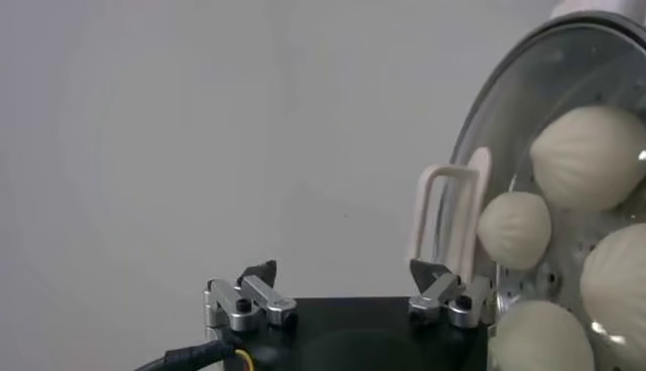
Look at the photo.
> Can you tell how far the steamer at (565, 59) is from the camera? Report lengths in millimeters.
Approx. 259 millimeters
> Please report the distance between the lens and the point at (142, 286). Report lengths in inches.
Approx. 25.3 inches
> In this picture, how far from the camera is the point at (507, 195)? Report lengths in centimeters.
Approx. 33.0 centimeters
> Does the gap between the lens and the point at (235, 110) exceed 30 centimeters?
Yes
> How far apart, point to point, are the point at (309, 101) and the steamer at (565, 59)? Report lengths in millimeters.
Approx. 399 millimeters
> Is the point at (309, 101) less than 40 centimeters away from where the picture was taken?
No
